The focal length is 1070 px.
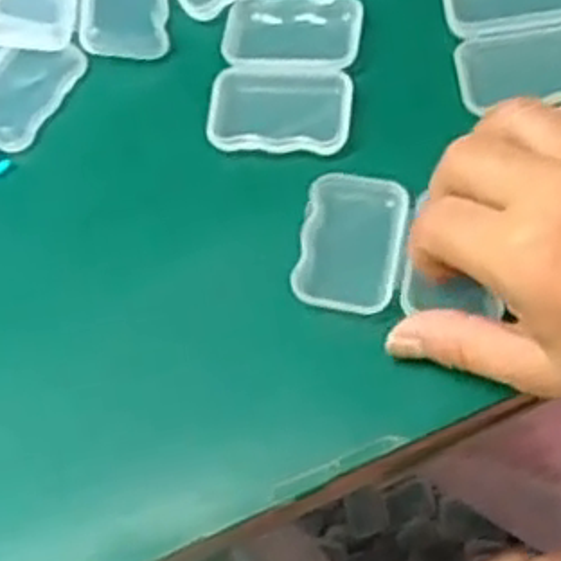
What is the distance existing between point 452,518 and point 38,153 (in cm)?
50.5

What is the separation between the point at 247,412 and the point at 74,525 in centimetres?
7.1

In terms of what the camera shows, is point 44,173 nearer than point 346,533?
Yes

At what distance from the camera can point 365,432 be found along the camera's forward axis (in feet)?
1.222

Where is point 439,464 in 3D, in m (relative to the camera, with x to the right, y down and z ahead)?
(0.130, 0.150, 0.866)

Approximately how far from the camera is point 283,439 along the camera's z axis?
375 millimetres

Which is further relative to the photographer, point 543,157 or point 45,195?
point 45,195

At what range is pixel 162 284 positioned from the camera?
0.416 m

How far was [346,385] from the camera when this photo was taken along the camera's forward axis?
0.382m

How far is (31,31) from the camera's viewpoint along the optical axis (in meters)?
0.450

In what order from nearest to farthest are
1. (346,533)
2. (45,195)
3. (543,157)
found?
(543,157) → (45,195) → (346,533)

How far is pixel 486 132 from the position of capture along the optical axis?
0.369 metres

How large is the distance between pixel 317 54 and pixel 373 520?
49.9cm

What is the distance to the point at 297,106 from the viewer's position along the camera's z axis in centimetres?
42.9

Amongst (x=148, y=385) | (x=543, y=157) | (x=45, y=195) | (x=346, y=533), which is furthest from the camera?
(x=346, y=533)

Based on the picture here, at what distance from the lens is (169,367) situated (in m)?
0.399

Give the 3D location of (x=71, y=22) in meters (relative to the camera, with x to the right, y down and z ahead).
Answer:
(-0.087, -0.107, 0.455)

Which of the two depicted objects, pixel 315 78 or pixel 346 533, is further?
pixel 346 533

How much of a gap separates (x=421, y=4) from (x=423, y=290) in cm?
13.5

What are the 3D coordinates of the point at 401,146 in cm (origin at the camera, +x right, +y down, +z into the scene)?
(4.7, -5.2, 42.1)

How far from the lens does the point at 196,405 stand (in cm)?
38.9

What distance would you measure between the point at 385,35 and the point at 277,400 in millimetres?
163

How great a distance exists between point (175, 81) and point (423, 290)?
0.146m
